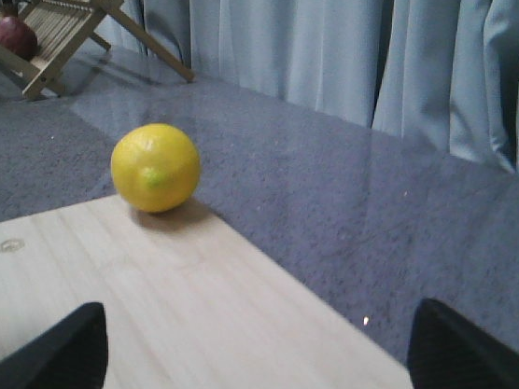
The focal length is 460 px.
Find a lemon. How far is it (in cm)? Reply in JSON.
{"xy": [154, 164], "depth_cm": 30.9}
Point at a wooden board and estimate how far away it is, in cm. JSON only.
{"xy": [220, 339], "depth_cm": 23.7}
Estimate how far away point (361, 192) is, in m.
0.440
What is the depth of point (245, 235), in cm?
36.2
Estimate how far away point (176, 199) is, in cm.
32.7
